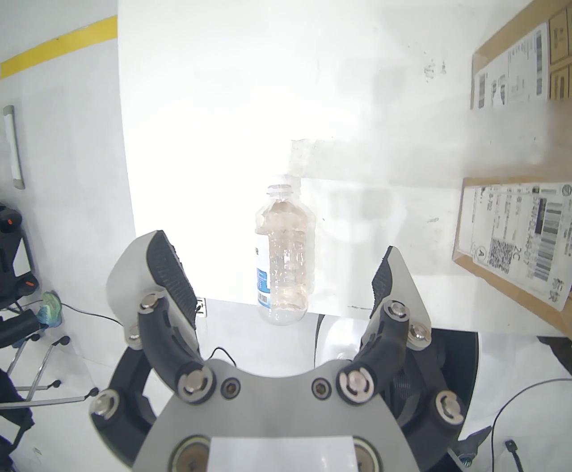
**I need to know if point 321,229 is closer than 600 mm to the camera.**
Yes.

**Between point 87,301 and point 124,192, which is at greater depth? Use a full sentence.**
From the camera's viewpoint, the farther of point 87,301 and point 124,192 is point 87,301.

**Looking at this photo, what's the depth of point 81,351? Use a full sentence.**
Seen from the camera, point 81,351 lies at a depth of 1409 mm.

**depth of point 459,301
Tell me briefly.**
The camera depth at point 459,301 is 271 mm.

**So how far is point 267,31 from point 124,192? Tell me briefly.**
The 3D distance between point 267,31 and point 124,192 comes to 1089 mm.

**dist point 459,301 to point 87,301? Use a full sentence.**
The real-world distance between point 459,301 and point 87,301 is approximately 1774 mm.

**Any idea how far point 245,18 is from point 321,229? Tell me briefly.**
The distance separating point 245,18 and point 321,229 is roughly 275 mm.

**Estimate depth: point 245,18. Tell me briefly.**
The z-distance from the camera to point 245,18 is 240 mm.

